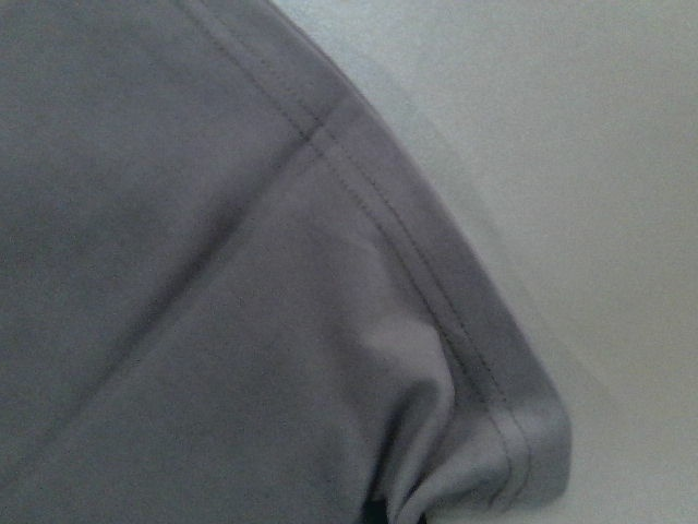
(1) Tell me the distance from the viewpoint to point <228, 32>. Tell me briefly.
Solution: Somewhere near 15.6 centimetres.
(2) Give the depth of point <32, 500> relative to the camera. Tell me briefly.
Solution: Estimated at 15.9 centimetres.
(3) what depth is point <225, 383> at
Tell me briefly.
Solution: Close to 15.8 centimetres.
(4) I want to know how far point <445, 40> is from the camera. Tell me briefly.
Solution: Looks like 16.3 centimetres.
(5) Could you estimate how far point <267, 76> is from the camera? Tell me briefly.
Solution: 15.5 centimetres.
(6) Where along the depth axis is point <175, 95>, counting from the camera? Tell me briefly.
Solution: The camera is 15.7 centimetres from point <175, 95>.
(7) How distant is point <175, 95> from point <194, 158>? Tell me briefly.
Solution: The distance is about 2.1 centimetres.
